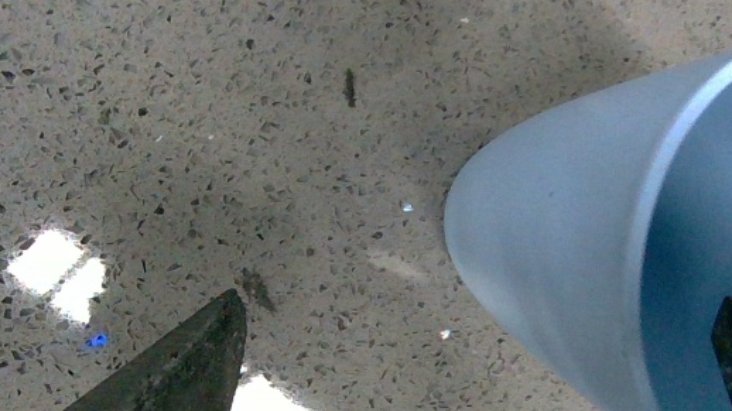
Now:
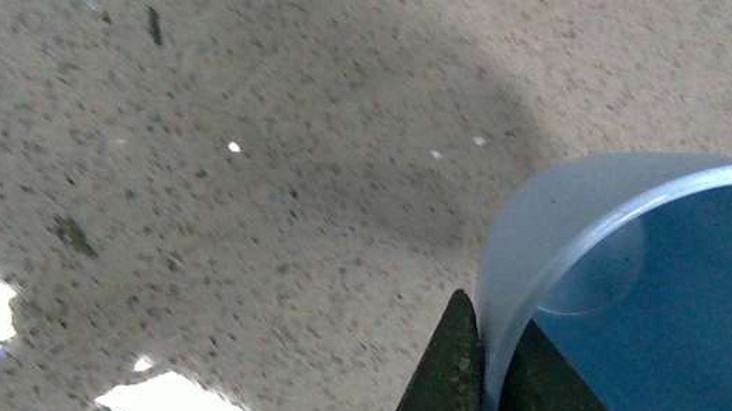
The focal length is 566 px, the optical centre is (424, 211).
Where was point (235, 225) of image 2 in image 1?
[403, 288]
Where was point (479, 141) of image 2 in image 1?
hidden
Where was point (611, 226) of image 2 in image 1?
moved
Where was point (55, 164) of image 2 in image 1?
[248, 218]
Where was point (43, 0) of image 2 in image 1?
[255, 60]
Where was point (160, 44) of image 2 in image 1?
[353, 105]
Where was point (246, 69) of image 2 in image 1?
[429, 133]
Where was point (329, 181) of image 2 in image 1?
hidden
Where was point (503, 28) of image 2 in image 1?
hidden
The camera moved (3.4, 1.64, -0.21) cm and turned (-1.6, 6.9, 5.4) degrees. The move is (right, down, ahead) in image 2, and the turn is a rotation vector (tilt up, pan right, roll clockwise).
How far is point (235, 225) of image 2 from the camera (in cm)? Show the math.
In image 1: (403, 288)
Lens distortion: small
Corrected for the turn = (403, 288) rotated by (1.6, -6.9, -5.4) degrees = (341, 278)
Shift in x = 341 − 235 = 106 px
Pixels from centre = 341 − 424 = -83 px
Depth = (focal length × move right − pixels from centre × move ahead) ÷ shift = (566 × 3.4 − (-83) × (-0.21)) ÷ 106 = (1924.4 − 17.43) ÷ 106 = 1906.97 ÷ 106 = 18.0 cm
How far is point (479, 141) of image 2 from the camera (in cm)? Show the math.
In image 1: hidden, so can't triangulate
Estimated depth ≈ 22.0 cm
